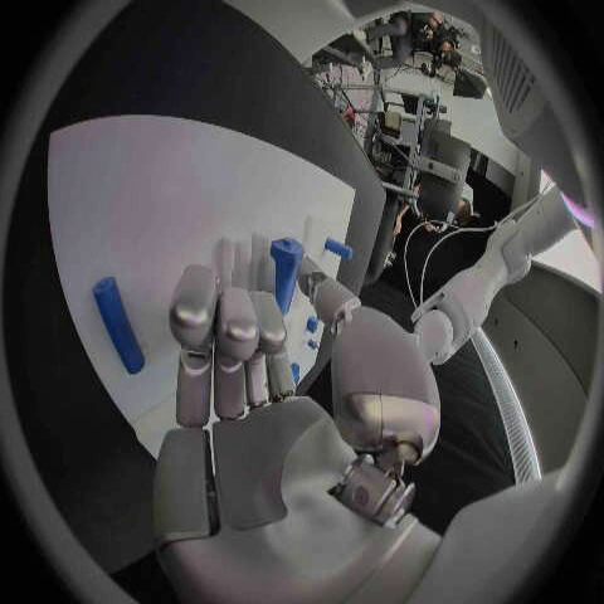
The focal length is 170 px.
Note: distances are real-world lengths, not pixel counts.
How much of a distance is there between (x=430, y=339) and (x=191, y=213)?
1.238 feet

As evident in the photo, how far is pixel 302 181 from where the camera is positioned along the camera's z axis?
171 millimetres

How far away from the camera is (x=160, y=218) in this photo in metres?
0.08

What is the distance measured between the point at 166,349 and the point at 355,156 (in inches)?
13.88

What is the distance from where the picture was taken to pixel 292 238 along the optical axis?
7.55 inches

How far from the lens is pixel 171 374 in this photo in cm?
11.9

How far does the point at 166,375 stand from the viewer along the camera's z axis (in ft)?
0.38

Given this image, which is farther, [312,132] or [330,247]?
[330,247]

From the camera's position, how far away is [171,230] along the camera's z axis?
0.09 metres

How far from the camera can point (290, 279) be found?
0.517 feet

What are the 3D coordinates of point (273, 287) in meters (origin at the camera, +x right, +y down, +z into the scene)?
(-0.027, -0.013, 0.193)

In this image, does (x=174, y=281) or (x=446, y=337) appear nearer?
(x=174, y=281)

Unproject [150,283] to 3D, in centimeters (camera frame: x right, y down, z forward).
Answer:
(-9.7, -0.9, 8.7)

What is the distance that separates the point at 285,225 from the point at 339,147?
143 millimetres

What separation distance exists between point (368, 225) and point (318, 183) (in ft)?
1.12

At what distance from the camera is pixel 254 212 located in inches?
5.41
